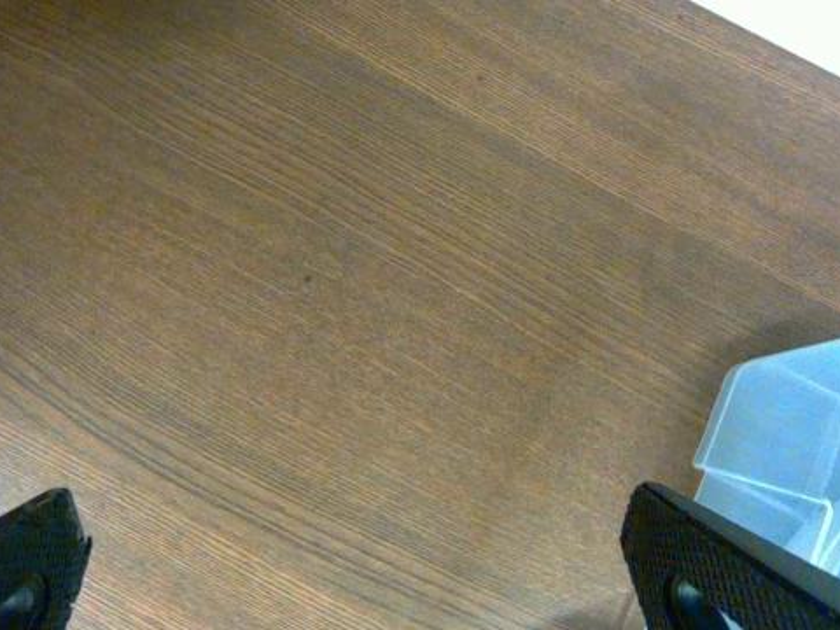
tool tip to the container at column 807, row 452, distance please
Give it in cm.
34.5 cm
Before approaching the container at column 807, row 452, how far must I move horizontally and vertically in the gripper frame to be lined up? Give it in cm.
right by 25.6 cm, then down by 13.9 cm
